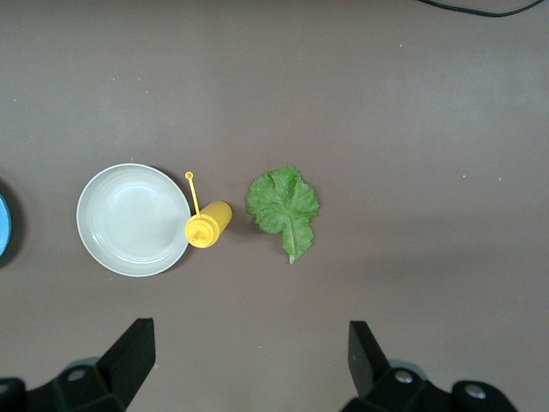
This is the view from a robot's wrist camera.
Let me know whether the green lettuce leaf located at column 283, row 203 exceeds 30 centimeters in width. no
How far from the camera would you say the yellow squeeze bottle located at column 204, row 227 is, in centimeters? 44 centimeters
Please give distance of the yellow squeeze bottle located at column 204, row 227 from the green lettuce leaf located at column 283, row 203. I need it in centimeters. 17 centimeters
